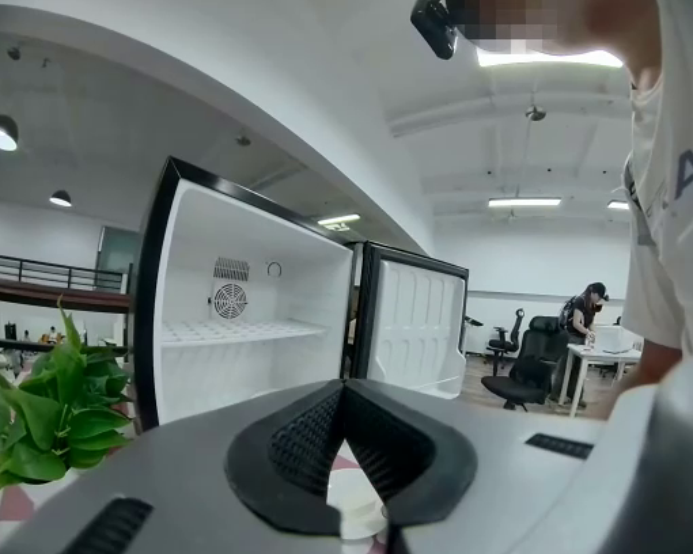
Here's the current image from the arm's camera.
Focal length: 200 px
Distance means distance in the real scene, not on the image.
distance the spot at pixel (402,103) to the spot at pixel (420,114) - 0.27 metres
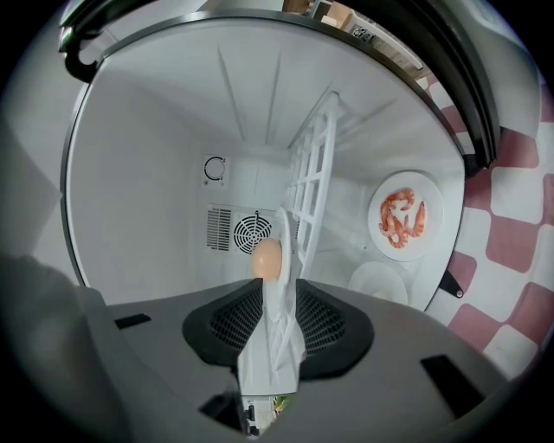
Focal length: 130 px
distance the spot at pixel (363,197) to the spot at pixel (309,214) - 0.24 metres
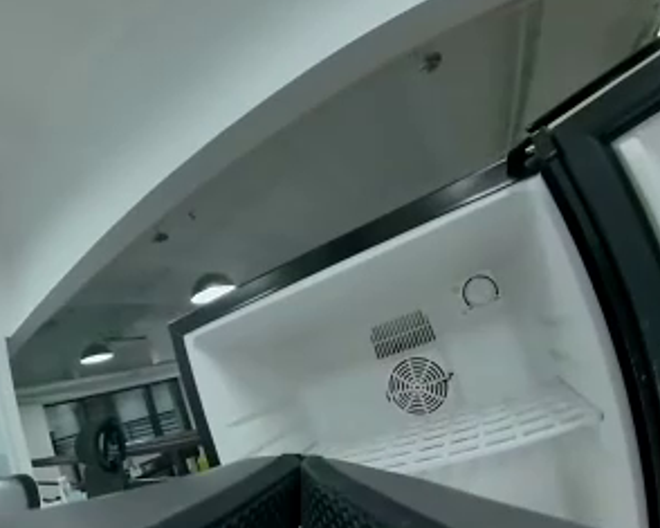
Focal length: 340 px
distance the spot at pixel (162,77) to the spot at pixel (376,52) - 1.14 metres
